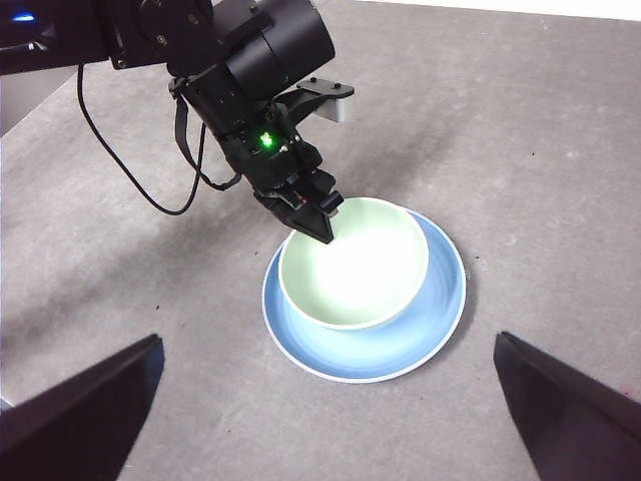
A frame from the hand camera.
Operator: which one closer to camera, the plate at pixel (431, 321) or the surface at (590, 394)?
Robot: The surface at (590, 394)
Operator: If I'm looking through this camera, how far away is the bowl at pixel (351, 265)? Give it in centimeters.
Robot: 46 cm
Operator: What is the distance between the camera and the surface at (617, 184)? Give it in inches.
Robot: 19 in
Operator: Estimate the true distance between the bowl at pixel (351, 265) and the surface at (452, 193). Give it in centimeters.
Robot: 15 cm
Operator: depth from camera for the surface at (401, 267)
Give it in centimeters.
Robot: 43 cm
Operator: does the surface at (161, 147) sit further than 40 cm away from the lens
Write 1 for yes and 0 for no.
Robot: 1
